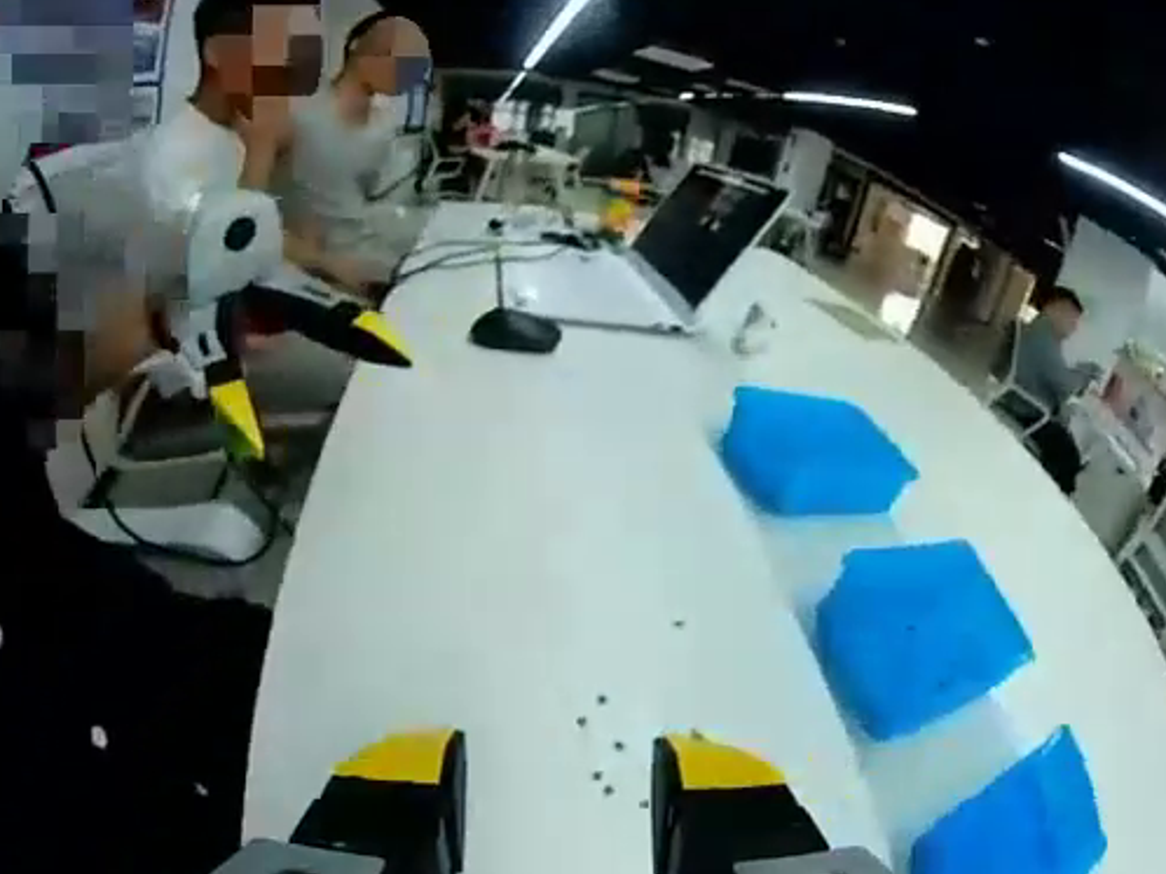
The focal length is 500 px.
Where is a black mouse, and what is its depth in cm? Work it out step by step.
Position in the image: (506, 329)
Edge pixels: (473, 324), (561, 337)
Span in pixels = √((561 - 473)² + (337 - 324)²) = 89 px
Real span ≈ 9.7 cm
Distance from the camera = focal length × real span / span in pixels = 500 × 9.7 / 89 = 54.5 cm
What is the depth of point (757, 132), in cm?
355.6
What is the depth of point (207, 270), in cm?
21.9
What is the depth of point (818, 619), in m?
0.300
